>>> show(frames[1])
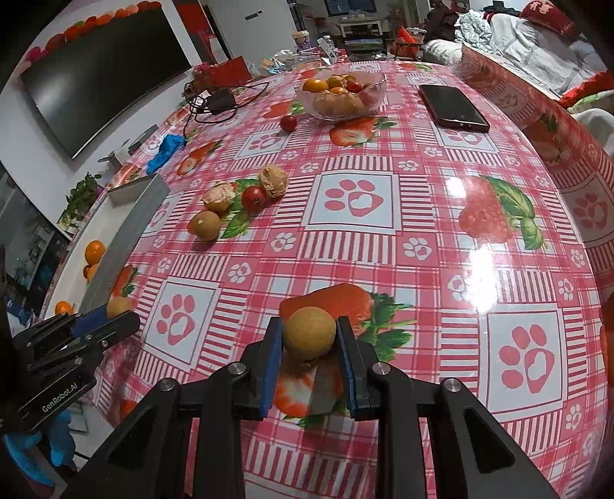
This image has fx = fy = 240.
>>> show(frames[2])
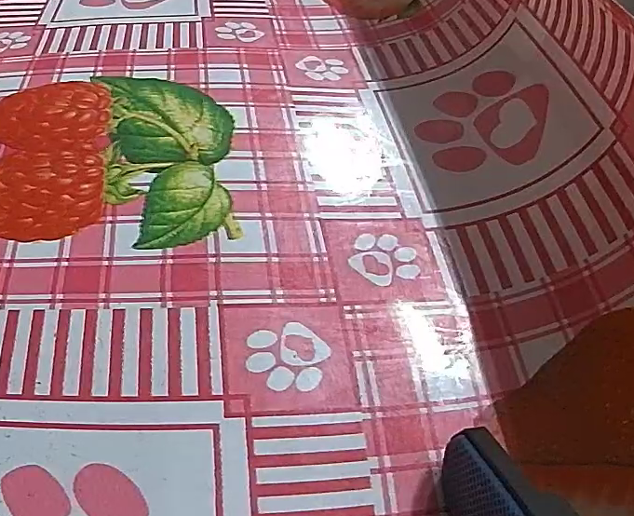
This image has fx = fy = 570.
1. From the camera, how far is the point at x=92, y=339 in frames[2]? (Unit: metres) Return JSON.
{"result_m": 0.122}
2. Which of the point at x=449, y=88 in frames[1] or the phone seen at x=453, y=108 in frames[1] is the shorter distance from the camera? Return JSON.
{"result": "phone seen at x=453, y=108 in frames[1]"}
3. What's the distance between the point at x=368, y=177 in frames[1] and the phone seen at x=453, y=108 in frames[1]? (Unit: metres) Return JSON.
{"result_m": 0.196}
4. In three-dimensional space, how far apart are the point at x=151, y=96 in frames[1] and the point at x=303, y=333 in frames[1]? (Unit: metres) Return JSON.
{"result_m": 2.760}
